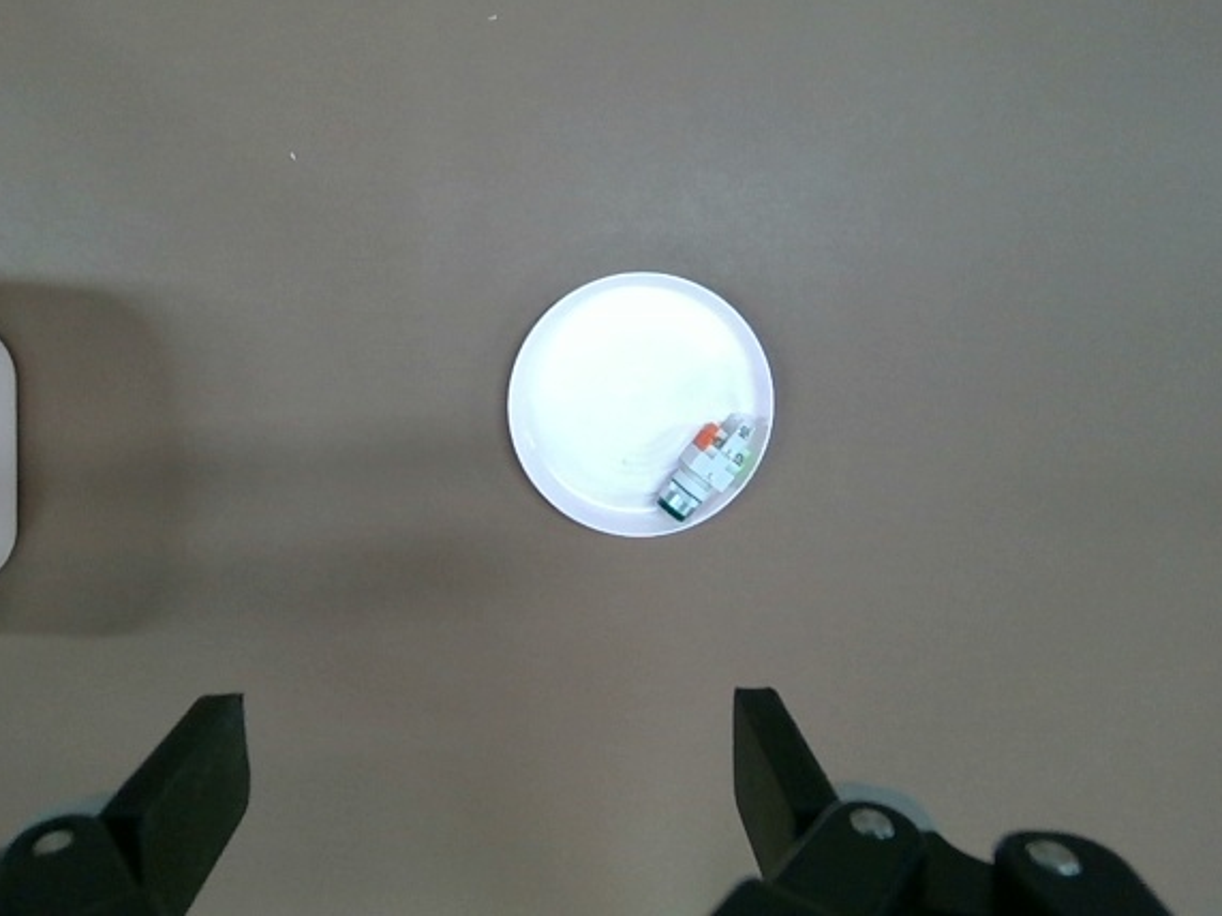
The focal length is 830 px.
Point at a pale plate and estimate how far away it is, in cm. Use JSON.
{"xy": [640, 358], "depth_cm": 58.5}
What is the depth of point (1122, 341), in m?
0.585
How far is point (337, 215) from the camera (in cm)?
57.9
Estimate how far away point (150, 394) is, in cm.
59.3
